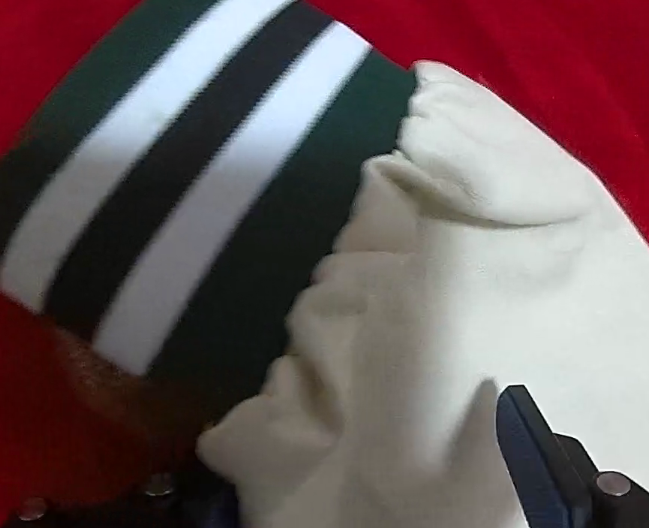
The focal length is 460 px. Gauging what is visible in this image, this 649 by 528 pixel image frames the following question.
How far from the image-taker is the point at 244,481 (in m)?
0.097

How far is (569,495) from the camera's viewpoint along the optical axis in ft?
0.215

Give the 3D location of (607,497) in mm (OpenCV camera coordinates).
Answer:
(48, 41, 62)

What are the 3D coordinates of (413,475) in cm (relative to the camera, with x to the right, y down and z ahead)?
(2.1, 5.1, 10.2)

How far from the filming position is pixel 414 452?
0.102 m

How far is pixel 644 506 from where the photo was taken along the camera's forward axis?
0.188ft

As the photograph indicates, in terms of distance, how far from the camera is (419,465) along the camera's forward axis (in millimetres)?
102

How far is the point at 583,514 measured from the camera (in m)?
0.061

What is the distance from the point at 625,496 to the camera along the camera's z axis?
61 millimetres

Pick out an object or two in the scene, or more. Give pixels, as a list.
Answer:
- cream sleeve (453, 362)

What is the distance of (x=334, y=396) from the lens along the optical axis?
0.105 meters
